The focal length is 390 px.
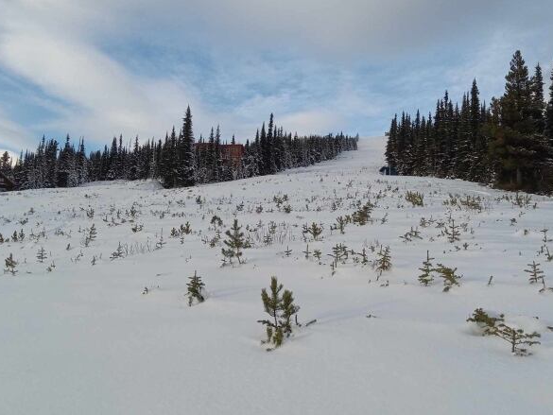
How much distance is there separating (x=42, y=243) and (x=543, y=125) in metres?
52.5

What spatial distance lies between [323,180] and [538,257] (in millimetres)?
21485

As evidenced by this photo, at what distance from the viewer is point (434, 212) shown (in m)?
10.0

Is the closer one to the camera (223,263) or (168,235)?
(223,263)

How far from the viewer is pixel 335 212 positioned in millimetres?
12082

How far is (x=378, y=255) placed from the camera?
18.8ft

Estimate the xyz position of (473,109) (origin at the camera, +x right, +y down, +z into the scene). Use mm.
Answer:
(31306, -15676, 62963)

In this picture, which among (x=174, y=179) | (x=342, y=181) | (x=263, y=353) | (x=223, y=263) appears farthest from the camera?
(x=174, y=179)

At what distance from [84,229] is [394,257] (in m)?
10.2

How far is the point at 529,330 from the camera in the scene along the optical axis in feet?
10.5

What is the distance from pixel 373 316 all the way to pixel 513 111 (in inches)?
1189

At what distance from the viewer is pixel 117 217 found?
1516 cm

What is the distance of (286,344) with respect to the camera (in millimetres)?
3187

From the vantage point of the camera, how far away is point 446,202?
12.1 m

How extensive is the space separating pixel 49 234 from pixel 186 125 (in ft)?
174

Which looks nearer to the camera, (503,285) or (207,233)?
(503,285)

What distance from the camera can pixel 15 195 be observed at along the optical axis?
1412 inches

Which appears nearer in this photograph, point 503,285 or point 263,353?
point 263,353

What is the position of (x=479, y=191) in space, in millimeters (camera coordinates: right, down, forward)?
(10866, -860, 21150)

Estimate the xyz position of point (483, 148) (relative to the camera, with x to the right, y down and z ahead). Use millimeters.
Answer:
(24192, -6858, 46240)

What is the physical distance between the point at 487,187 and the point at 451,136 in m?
43.1

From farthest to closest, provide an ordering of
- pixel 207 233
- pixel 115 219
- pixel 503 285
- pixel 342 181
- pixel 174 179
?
1. pixel 174 179
2. pixel 342 181
3. pixel 115 219
4. pixel 207 233
5. pixel 503 285

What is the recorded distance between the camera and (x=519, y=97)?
92.8ft
